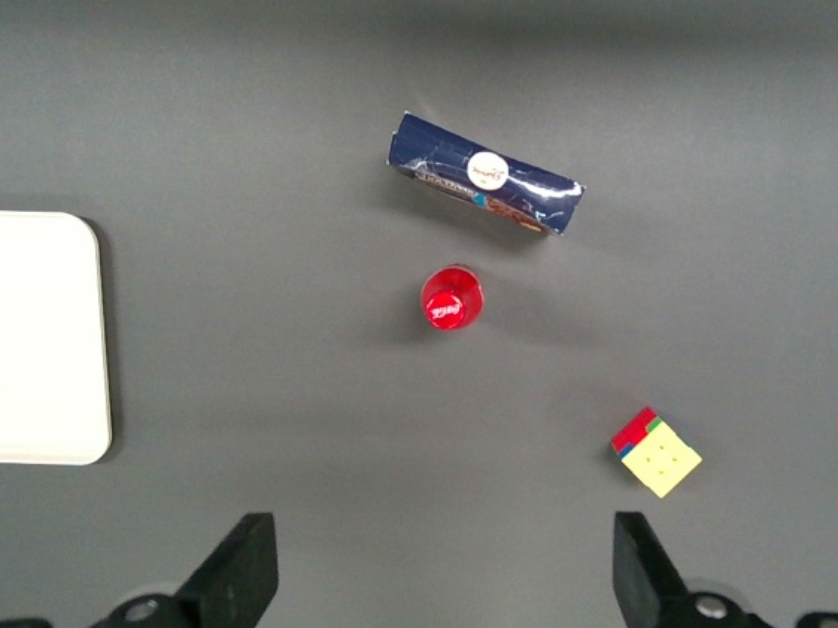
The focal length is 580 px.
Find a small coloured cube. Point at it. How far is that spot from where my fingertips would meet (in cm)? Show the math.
Where the fingertips would meet: pixel (439, 523), depth ≈ 15.5 cm
Small coloured cube: pixel (649, 448), depth ≈ 55.6 cm
Forward = object depth - fingertip depth = 55.6 - 15.5 = 40.1 cm
Right of the fingertips ≈ 17.8 cm
Down from the fingertips ≈ 6.5 cm
Total distance = √(forward² + right² + down²) = √(40.1² + 17.8² + 6.5²) = 44.4 cm
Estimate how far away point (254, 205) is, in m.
0.578
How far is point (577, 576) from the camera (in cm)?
63.3
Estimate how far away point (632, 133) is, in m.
0.562
